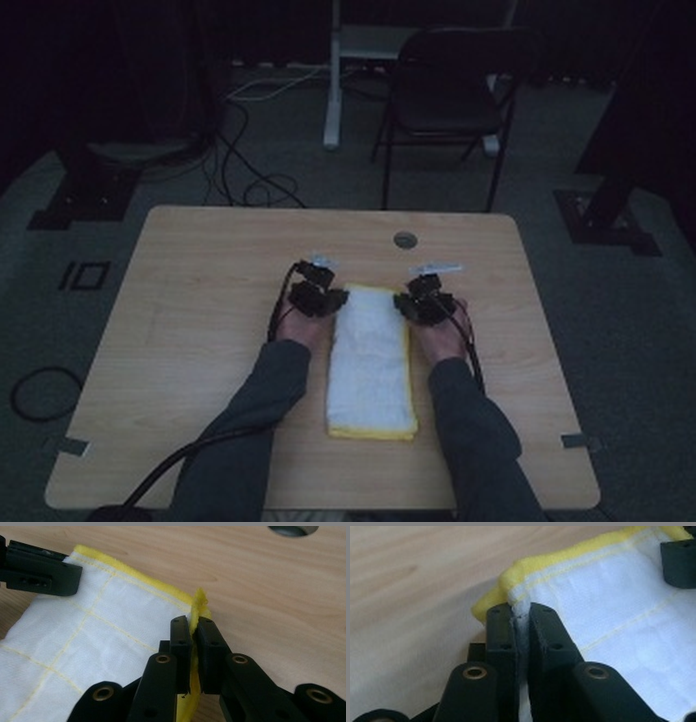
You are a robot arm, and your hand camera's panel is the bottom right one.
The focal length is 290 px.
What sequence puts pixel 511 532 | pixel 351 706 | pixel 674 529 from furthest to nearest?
1. pixel 511 532
2. pixel 674 529
3. pixel 351 706

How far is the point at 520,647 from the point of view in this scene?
0.10 m

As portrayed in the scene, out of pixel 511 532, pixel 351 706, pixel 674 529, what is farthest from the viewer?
pixel 511 532

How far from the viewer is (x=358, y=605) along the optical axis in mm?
124

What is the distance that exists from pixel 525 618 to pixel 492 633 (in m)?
0.02

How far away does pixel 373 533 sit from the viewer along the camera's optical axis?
0.14 m

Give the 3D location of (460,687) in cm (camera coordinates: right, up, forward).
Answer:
(-1.5, -1.5, 6.6)

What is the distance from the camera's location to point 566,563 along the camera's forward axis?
0.412 ft

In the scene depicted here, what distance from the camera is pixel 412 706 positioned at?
0.11 m

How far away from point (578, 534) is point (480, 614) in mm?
91

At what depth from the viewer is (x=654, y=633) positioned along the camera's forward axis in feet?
0.45

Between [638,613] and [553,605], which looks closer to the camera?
[553,605]

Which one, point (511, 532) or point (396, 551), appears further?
point (511, 532)

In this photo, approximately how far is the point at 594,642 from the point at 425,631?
0.07 m

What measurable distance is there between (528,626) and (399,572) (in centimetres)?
7.9

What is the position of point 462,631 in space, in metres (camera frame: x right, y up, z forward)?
(-0.029, -0.004, 0.133)

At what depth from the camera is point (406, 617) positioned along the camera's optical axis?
0.422 ft

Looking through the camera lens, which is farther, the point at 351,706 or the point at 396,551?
the point at 396,551

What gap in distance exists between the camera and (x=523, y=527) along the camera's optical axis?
6.84 inches

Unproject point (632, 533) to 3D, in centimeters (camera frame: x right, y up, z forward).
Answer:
(5.5, 4.6, 15.1)

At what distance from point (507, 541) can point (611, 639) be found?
0.08m

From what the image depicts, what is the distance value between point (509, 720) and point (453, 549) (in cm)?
10.6

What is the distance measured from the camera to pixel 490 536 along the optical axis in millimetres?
164
